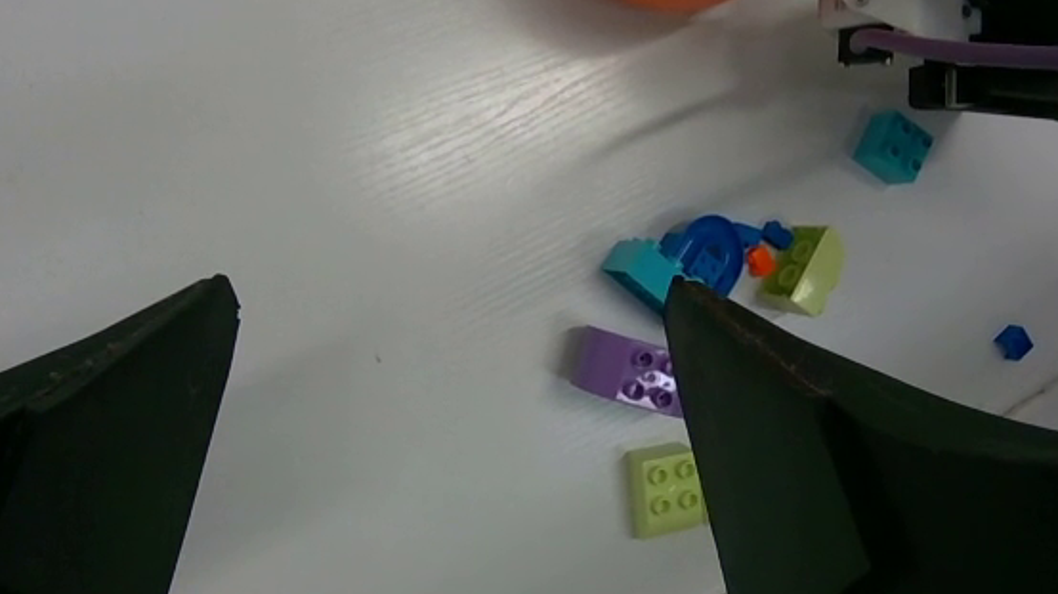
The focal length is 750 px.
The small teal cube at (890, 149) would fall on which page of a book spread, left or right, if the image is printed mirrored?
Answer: left
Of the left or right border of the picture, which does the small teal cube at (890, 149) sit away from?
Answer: left
